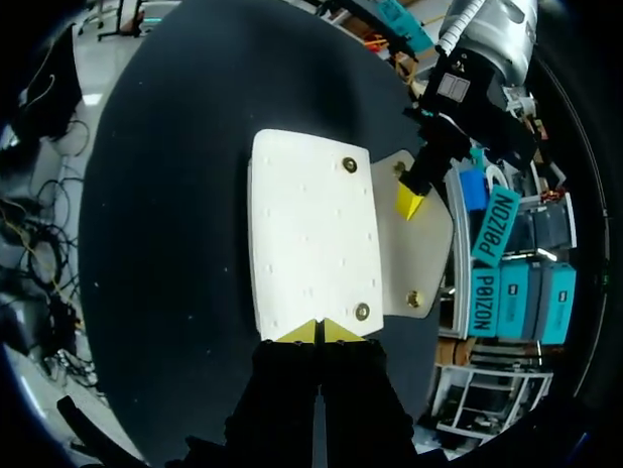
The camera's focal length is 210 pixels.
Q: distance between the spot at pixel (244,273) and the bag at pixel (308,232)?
0.080 m
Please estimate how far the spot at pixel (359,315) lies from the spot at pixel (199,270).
0.164 m
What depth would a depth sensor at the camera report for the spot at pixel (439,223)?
0.181 m
